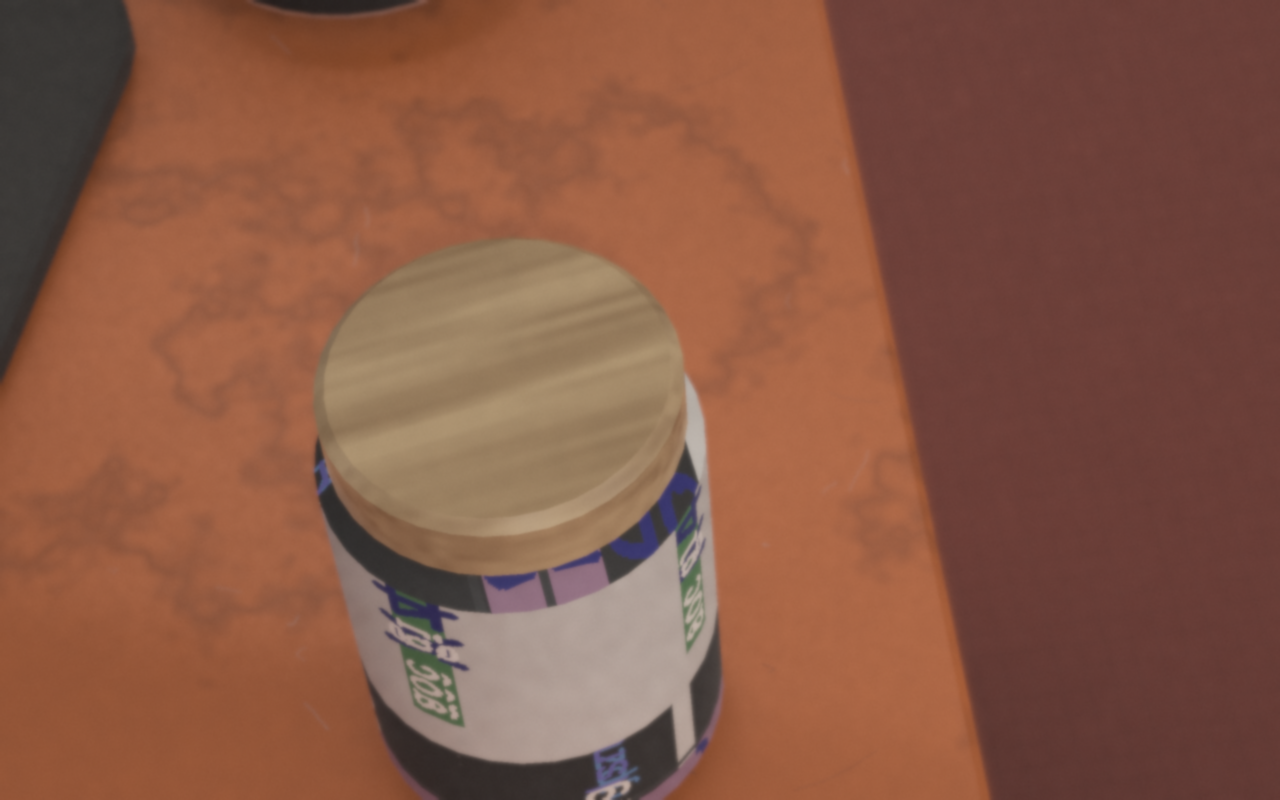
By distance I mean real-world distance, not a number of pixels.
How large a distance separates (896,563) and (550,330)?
0.118 m

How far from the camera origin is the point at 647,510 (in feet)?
1.510

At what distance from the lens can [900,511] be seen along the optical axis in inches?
22.22

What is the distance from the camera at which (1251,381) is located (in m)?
1.353

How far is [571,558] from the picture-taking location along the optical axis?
45.5 centimetres

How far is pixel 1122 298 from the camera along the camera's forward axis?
138.6 cm

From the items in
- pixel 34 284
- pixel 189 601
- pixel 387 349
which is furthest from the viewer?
pixel 34 284

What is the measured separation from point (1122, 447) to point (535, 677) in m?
0.893

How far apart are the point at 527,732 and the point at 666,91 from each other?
0.624 ft

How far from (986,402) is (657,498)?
908 millimetres

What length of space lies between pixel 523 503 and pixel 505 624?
0.081ft

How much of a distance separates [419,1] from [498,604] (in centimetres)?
22.5

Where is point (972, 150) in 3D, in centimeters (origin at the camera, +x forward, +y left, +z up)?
(144.7, -16.5, 12.4)

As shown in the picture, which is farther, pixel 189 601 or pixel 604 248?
pixel 604 248

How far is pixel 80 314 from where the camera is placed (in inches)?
23.85

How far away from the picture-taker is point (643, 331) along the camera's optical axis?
1.526ft

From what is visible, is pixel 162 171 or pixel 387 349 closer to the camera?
pixel 387 349

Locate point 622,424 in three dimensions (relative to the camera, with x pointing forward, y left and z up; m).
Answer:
(0.455, 0.003, -0.004)

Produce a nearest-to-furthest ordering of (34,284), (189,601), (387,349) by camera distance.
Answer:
1. (387,349)
2. (189,601)
3. (34,284)

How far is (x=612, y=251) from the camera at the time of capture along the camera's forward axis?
0.607 m

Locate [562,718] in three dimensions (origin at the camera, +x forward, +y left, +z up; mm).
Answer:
(487, 13, -53)

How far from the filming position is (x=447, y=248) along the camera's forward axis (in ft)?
1.568

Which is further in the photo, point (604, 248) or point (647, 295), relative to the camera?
point (604, 248)
